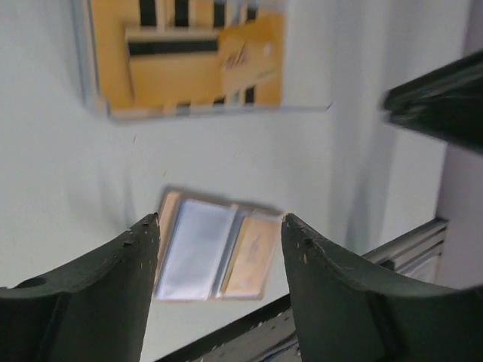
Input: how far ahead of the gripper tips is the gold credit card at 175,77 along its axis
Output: 0.142 m
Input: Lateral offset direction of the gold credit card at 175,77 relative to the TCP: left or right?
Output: left
